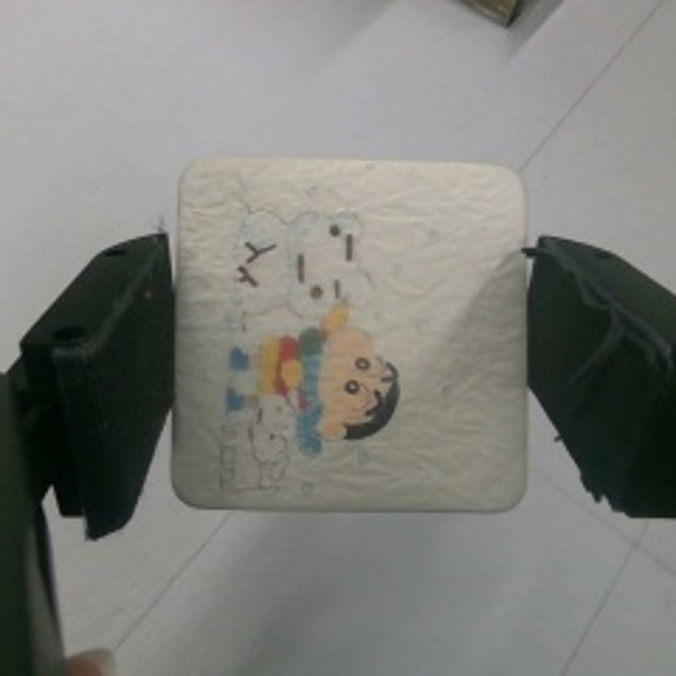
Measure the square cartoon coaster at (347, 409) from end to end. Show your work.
Physical size: about 6.1 cm
Opposite edges: (349, 161), (349, 508)
Size in pixels = 508 - 161 = 347 px
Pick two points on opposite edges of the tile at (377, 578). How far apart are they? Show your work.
Physical size: about 11.5 cm
Opposite edges: (181, 580), (612, 576)
Size in pixels = sqrt((612 - 181)^2 + (580 - 576)^2) = 431 px
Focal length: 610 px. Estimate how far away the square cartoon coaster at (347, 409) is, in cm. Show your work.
Distance from the camera = focal length * physical size / size in pixels = 610 * 6.1 / 347 = 10.7 cm
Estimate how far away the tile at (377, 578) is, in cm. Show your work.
Distance from the camera = focal length * physical size / size in pixels = 610 * 11.5 / 431 = 16.3 cm
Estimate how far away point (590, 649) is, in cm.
15.6
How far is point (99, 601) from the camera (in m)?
0.161
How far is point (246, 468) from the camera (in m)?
0.101
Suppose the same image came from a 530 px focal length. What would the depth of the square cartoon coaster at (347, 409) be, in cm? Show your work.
Distance from the camera = focal length * physical size / size in pixels = 530 * 6.1 / 347 = 9.3 cm
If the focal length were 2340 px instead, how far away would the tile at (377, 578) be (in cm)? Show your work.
Distance from the camera = focal length * physical size / size in pixels = 2340 * 11.5 / 431 = 62.4 cm
